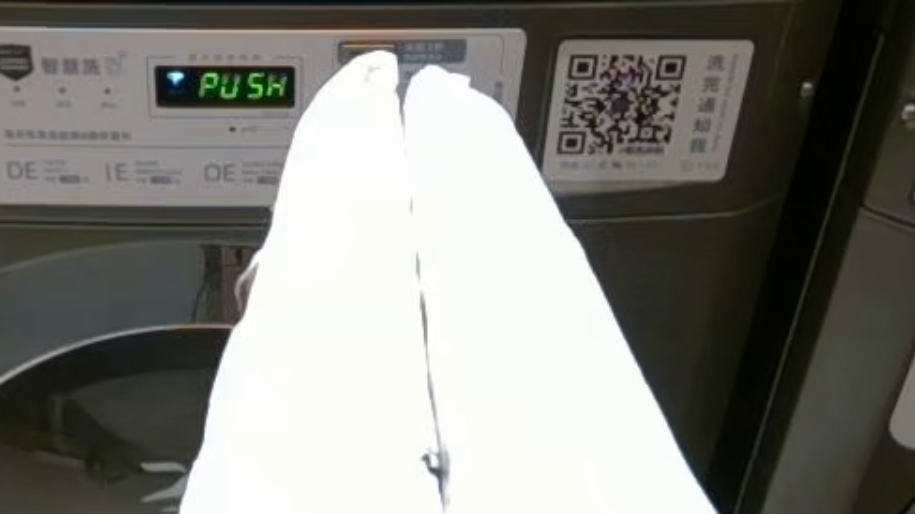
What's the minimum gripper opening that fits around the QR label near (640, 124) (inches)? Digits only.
3.9
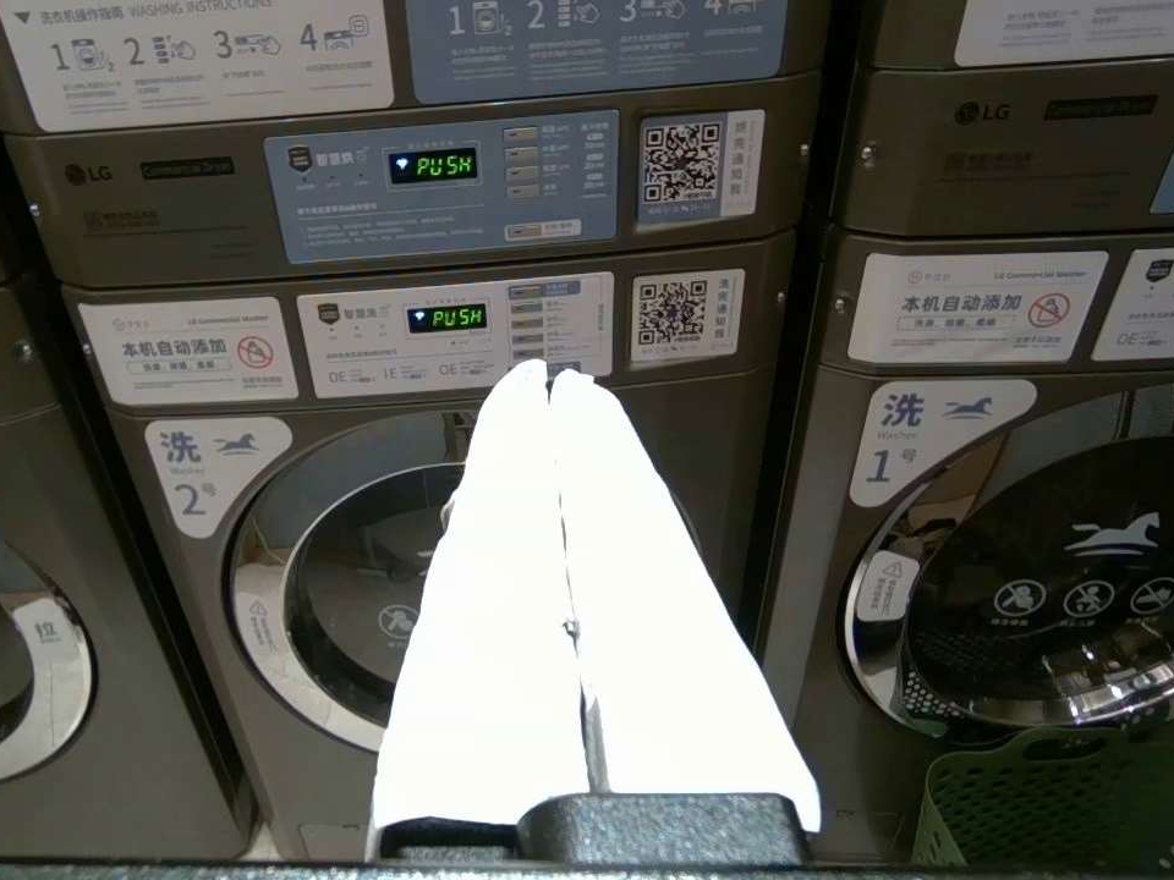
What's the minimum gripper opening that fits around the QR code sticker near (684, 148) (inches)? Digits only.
2.5
